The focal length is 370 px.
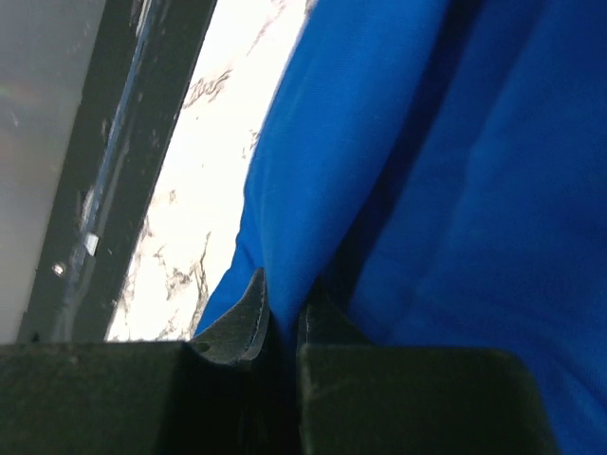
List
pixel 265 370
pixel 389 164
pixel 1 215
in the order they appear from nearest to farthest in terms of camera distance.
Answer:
pixel 265 370
pixel 389 164
pixel 1 215

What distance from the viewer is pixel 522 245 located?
11.7 centimetres

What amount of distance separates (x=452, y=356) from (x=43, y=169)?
0.397 meters

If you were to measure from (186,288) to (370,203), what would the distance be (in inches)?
5.06

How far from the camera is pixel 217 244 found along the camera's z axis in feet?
0.674

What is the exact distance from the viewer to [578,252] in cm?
11.0

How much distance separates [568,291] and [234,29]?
0.660 ft

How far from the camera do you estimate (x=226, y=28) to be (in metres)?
0.211

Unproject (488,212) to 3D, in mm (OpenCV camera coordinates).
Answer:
(61, -6, 123)

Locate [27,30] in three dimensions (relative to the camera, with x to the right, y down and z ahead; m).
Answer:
(-0.280, -0.200, 0.371)

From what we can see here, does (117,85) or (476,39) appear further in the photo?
(117,85)

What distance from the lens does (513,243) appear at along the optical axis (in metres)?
0.118

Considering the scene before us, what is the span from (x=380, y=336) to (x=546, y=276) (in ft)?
0.199

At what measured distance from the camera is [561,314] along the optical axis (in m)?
0.112

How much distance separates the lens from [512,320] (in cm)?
12.0

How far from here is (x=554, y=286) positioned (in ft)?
0.371

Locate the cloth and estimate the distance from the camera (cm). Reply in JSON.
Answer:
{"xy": [379, 142], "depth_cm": 12.3}

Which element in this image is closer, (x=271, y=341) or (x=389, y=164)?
(x=271, y=341)
